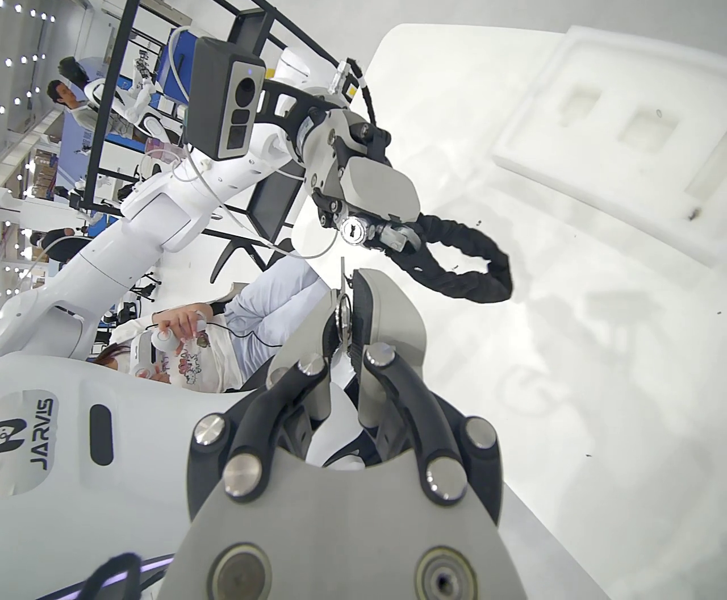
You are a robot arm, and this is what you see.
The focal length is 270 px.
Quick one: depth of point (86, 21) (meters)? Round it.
3.23
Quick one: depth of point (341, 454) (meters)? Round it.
0.51
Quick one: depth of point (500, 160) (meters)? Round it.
0.40
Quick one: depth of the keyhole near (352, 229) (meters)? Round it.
0.17
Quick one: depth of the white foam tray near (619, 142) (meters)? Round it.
0.30
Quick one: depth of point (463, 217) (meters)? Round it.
0.47
